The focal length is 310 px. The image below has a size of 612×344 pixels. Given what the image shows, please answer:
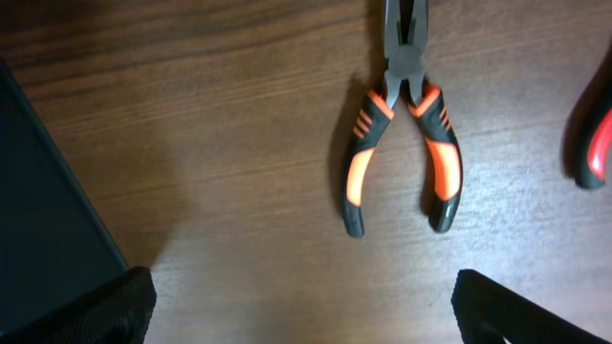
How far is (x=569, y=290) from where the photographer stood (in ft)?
0.745

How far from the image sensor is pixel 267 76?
0.171m

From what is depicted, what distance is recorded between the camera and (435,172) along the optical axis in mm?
181

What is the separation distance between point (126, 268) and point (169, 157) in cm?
10.5

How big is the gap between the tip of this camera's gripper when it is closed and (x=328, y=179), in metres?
0.107

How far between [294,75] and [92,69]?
0.375ft

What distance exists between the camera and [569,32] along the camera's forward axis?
155 millimetres

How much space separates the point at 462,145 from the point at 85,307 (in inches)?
7.42

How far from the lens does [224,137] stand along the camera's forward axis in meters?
0.188

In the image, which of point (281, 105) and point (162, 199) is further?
point (162, 199)

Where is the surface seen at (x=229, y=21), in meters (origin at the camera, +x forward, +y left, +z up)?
(0.160, 0.038, 0.077)

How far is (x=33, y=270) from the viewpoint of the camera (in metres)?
0.169

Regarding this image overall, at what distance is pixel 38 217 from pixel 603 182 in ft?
1.064

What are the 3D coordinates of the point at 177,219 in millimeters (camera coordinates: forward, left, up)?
(215, 88, -34)

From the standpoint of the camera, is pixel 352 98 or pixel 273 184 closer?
pixel 352 98

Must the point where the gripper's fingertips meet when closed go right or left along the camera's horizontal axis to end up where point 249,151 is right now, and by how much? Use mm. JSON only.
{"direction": "left", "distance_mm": 33}

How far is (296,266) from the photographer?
228mm

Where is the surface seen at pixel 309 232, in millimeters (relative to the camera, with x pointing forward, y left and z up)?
(215, -4, -43)

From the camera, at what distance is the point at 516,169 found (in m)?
0.188

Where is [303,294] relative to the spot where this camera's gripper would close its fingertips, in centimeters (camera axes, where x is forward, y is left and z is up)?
(14.6, -0.1, -6.1)

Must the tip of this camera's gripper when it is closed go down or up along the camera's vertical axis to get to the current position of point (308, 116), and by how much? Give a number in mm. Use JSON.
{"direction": "up", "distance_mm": 66}

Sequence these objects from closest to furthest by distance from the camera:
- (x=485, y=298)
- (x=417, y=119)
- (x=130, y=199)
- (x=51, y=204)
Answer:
(x=485, y=298)
(x=417, y=119)
(x=51, y=204)
(x=130, y=199)

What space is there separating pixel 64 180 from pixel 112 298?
0.539 feet

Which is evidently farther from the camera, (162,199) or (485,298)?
(162,199)

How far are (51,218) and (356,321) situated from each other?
8.88 inches

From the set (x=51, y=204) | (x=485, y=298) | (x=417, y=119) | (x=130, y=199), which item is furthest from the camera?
(x=130, y=199)

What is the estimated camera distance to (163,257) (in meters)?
0.231
